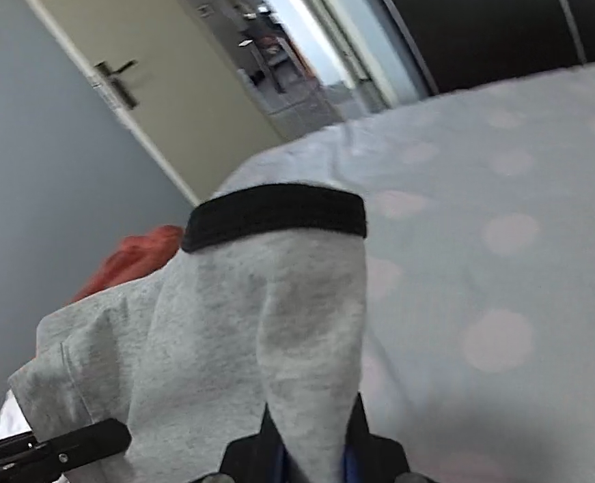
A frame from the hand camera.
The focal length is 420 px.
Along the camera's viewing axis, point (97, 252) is 1.59 metres out.
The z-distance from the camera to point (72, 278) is 1.50 metres.
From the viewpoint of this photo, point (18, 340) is 1.31 metres away.
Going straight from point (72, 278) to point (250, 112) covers 1.22 metres.
